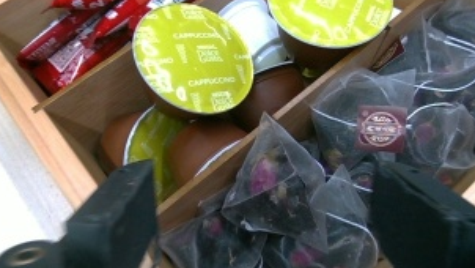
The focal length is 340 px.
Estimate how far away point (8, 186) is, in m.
0.209
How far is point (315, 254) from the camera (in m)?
0.133
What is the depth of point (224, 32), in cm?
15.4
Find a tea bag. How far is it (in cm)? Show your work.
Pixel: (282, 174)
Endpoints: (270, 233), (306, 152)
Apparent size = √((306 - 270)² + (233 - 152)²) = 89 px
Actual size ≈ 3.5 cm
Distance = focal length × actual size / apparent size = 340 × 3.5 / 89 = 13.4 cm
